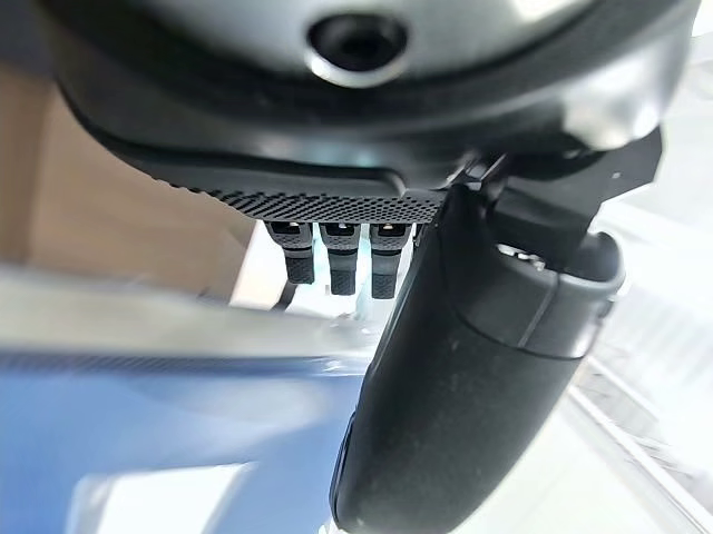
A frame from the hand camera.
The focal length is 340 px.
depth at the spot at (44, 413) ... 12.7 cm
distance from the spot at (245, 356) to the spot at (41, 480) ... 10.0 cm
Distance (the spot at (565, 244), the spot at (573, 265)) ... 0.5 cm
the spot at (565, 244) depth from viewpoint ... 6.3 cm
